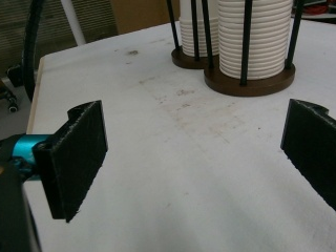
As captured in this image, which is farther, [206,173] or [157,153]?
[157,153]

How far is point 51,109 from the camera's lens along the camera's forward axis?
296mm

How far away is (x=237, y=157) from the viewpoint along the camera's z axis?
175 mm

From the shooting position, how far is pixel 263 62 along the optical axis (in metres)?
0.238

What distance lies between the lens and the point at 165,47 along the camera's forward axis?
0.437 m

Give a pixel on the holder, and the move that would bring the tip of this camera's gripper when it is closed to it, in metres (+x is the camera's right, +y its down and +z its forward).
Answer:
[249, 83], offset (0.075, -0.052, 0.132)

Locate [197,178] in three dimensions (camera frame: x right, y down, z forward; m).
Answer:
(0.022, 0.038, 0.165)

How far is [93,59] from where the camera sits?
1.477 ft

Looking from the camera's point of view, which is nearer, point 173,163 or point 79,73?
point 173,163

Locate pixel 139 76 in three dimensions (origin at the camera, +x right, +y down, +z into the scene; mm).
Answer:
(-43, -74, 343)

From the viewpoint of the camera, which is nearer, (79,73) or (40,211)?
(40,211)

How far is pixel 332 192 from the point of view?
0.073m

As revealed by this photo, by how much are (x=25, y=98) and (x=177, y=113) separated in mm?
2329

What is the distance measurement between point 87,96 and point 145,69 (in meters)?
0.098

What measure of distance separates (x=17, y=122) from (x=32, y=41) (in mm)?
1646

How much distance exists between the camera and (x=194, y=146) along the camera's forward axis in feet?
0.635

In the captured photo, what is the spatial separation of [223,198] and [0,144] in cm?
173.5

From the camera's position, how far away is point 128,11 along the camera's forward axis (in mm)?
1899
